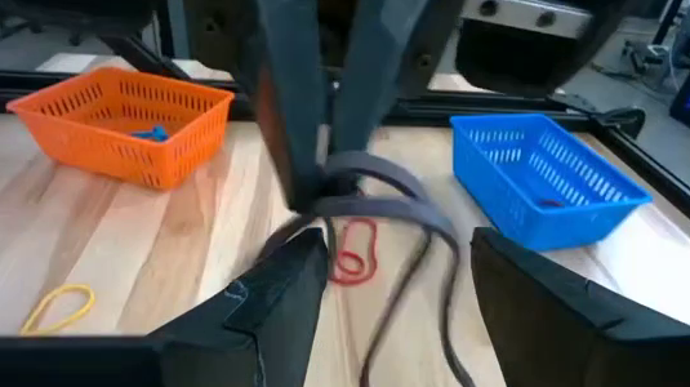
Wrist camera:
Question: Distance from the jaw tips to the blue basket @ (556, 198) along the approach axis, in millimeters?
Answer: 283

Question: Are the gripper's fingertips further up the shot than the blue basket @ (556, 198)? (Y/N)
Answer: N

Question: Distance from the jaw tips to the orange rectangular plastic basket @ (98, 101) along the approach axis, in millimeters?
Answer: 328

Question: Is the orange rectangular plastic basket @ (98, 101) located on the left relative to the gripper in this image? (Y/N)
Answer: Y

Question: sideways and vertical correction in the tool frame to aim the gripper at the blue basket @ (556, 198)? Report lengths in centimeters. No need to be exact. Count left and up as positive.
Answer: -18, -11

